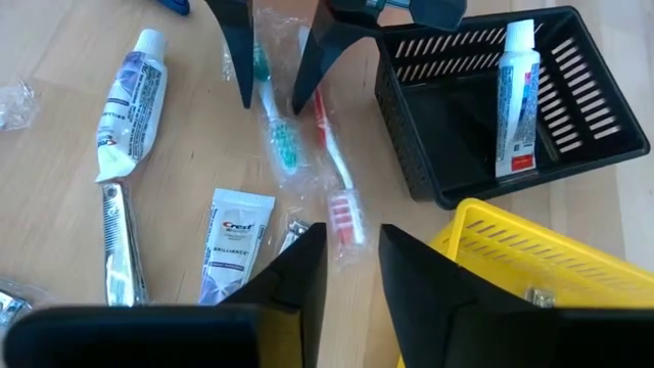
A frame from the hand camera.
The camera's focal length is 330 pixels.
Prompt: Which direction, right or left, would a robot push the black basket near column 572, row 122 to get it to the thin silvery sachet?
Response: Left

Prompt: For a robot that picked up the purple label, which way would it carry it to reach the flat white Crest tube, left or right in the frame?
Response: Right

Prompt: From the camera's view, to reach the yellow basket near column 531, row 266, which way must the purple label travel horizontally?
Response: Right

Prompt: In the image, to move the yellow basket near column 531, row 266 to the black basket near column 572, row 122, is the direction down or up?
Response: Up

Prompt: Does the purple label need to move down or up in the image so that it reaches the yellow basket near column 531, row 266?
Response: Down

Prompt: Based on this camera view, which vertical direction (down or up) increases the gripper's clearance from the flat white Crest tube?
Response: Up

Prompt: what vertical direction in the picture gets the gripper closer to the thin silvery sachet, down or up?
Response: Down

